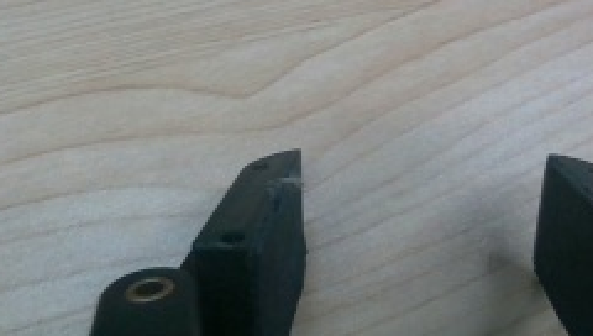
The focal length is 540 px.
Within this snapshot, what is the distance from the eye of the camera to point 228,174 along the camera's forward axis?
12.0 cm

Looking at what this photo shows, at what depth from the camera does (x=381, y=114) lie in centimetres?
12.5

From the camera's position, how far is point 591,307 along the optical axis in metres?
0.073

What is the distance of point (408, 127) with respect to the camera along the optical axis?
4.86 inches

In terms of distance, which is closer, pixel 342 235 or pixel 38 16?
pixel 342 235

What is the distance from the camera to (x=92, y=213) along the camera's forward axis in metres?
0.118

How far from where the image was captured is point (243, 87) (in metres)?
0.131

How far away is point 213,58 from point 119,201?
42 mm

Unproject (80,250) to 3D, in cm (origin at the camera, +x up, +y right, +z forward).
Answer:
(-1.7, -4.3, 11.4)

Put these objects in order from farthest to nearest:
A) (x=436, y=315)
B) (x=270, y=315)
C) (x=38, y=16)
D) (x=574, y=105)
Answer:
1. (x=38, y=16)
2. (x=574, y=105)
3. (x=436, y=315)
4. (x=270, y=315)

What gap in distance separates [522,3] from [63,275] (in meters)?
0.129

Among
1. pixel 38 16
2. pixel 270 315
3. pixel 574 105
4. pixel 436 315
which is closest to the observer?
pixel 270 315

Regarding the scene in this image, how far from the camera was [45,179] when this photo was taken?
0.403 ft

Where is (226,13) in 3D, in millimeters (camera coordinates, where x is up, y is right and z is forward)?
(40, -18, 143)

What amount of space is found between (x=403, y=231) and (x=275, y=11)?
0.225 ft

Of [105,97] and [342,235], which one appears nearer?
[342,235]

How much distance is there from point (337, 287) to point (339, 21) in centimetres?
7.1

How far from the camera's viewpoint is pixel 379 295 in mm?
105

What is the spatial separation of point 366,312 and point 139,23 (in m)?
0.092

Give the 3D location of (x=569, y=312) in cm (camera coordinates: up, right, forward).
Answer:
(-2.3, 4.3, 7.9)

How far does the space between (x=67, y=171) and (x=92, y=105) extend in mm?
18

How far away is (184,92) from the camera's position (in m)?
0.132

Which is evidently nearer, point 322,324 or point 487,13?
point 322,324
